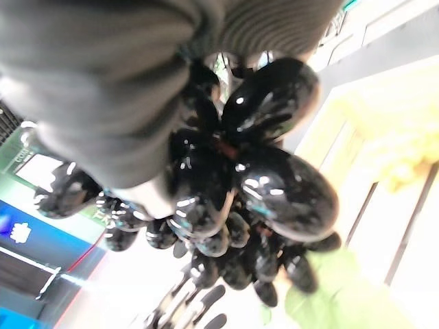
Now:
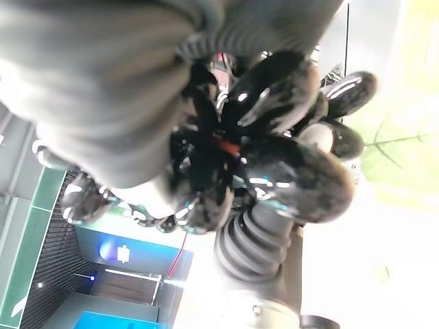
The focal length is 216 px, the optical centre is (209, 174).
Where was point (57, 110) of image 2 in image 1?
moved
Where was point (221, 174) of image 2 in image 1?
on the gripper
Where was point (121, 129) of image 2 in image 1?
on the gripper
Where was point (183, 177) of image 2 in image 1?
moved
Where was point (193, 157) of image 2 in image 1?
moved
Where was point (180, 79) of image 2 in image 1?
on the gripper
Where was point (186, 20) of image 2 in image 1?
on the gripper
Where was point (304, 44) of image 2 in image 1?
on the gripper
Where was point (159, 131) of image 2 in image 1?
on the gripper
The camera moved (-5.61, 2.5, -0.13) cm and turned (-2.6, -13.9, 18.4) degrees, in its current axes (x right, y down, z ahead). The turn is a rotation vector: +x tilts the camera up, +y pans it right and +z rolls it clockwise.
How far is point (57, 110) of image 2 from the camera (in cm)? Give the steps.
In image 1: it moved, so can't triangulate
Estimated depth ≈ 4.9 cm
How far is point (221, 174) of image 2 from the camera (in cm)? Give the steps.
In image 1: it moves with the camera, so can't triangulate
Estimated depth ≈ 8.3 cm
